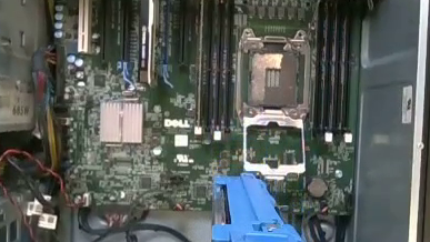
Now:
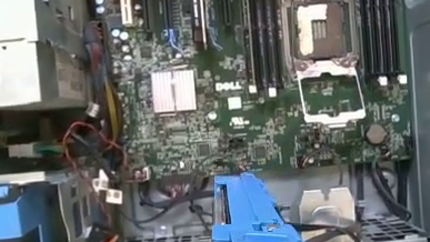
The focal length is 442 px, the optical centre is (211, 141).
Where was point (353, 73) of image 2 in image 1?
[300, 126]
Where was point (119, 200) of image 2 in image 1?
[53, 225]
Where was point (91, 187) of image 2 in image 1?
[22, 212]
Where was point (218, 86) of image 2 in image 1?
[167, 121]
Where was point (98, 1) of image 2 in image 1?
[57, 26]
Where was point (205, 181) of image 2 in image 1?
[144, 213]
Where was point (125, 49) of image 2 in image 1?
[79, 75]
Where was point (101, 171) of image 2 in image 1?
[35, 197]
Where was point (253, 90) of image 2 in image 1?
[198, 131]
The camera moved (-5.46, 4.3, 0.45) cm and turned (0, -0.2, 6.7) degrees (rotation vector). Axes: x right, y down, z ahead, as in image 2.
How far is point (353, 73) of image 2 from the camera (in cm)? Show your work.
Match in image 1: (300, 126)
Lens distortion: small
Without the rotation = (300, 126) rotated by (0, 0.2, -6.7) degrees = (299, 116)
Shift in x = 299 − 353 = -54 px
Pixels from centre = 299 − 211 = 88 px
Depth = (focal length × move right − pixels from centre × move ahead) / shift = (442 × (-5.46) − 88 × 0.45) / (-54) = (-2413.32 − 39.6) / (-54) = -2452.92 / (-54) = 45.4 cm
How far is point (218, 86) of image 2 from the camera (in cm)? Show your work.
Match in image 1: (167, 121)
Lens distortion: small
Without the rotation = (167, 121) rotated by (0, 0.2, -6.7) degrees = (167, 126)
Shift in x = 167 − 218 = -51 px
Pixels from centre = 167 − 211 = -44 px
Depth = (focal length × move right − pixels from centre × move ahead) / shift = (442 × (-5.46) − (-44) × 0.45) / (-51) = (-2413.32 − (-19.8)) / (-51) = -2393.52 / (-51) = 46.9 cm
